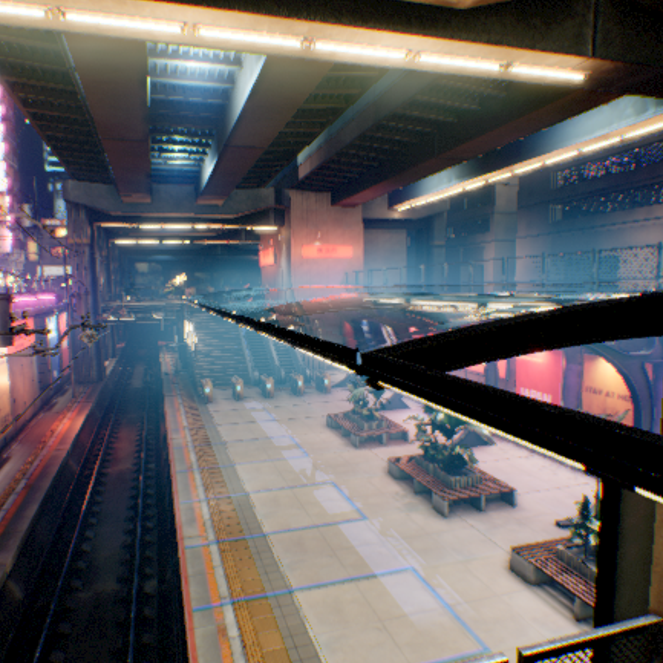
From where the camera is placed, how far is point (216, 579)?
39.1ft

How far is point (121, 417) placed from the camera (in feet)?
104

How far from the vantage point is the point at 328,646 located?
972cm

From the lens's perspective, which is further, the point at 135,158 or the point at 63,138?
the point at 63,138

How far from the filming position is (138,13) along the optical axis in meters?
9.14

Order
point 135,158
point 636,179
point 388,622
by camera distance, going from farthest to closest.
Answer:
1. point 636,179
2. point 135,158
3. point 388,622

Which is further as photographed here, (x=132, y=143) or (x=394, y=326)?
(x=394, y=326)

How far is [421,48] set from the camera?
1121cm

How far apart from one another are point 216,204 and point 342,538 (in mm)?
30957

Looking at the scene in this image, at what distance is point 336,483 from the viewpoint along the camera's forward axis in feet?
59.1

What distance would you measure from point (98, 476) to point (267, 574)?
13.0 meters

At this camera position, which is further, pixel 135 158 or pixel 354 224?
pixel 354 224

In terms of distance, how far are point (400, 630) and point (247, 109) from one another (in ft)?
57.0

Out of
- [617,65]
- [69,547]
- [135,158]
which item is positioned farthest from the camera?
[135,158]

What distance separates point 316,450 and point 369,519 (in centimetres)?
666

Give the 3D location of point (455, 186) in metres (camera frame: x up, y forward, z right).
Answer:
(9.84, 34.58, 8.27)

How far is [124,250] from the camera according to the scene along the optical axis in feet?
232

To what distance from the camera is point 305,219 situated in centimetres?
4120

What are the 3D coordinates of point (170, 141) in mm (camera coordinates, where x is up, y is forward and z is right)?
(10475, 26838, -9019)

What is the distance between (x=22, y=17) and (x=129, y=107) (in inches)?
358

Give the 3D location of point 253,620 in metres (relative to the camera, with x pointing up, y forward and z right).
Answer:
(-6.36, 10.43, -1.75)

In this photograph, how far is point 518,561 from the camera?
1238cm

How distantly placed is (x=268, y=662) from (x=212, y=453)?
12.5 m
